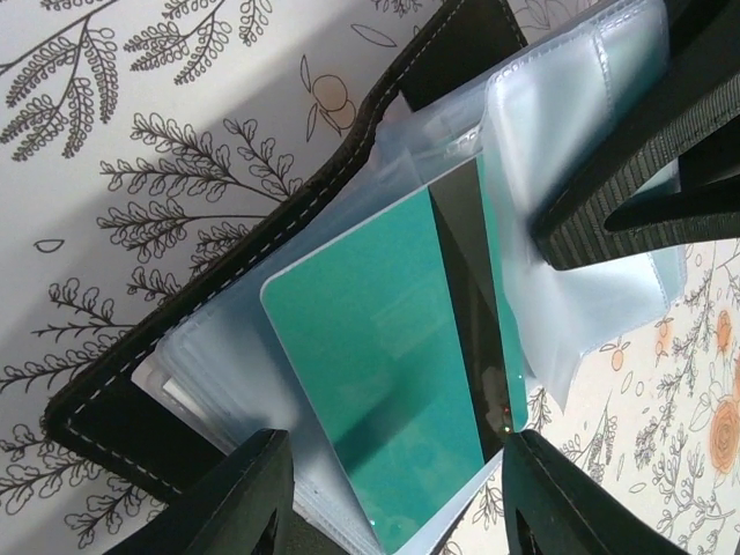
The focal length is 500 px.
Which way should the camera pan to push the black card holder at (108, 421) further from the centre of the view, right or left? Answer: right
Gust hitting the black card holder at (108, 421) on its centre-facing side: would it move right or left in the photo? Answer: left
